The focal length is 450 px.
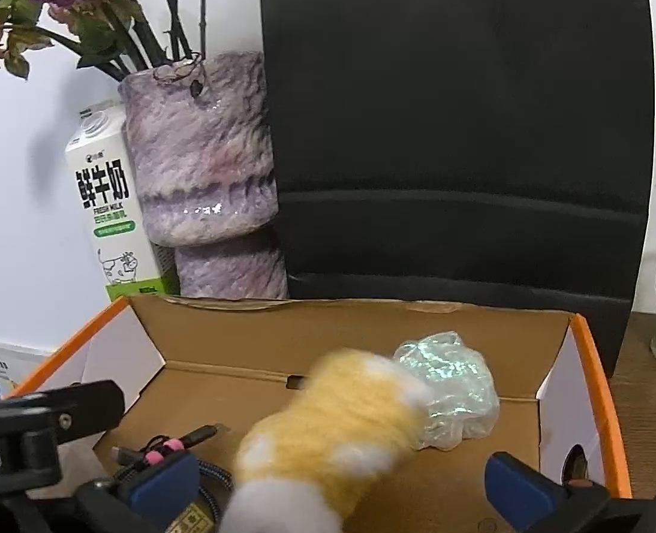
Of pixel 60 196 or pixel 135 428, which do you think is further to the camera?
pixel 60 196

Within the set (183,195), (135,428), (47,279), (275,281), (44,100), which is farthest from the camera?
(47,279)

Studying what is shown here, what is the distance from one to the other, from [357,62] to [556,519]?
0.905ft

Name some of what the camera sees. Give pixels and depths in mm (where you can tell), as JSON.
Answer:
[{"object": "fuzzy yellow-and-white plush toy", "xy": [331, 445]}, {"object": "crinkled plastic bag", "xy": [454, 391], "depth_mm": 219}, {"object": "open cardboard box", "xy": [589, 379], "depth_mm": 185}]

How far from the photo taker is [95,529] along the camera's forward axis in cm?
6.5

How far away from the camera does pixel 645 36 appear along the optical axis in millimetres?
183

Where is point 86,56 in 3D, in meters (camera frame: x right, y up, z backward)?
(-0.195, 0.182, -0.299)

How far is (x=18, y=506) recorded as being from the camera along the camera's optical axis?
62 millimetres

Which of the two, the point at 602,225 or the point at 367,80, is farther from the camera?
the point at 367,80

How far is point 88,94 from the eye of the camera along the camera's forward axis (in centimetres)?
47.2

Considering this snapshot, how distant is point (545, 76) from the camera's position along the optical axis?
22.8 cm

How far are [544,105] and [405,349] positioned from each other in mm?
170

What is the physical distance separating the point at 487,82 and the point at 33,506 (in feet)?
0.94

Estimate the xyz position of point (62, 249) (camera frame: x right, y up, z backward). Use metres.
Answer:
(-0.405, 0.043, -0.601)

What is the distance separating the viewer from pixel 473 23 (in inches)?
9.30

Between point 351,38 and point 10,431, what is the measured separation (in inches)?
10.93

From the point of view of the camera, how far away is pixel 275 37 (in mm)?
279

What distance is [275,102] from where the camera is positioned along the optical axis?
0.972 feet
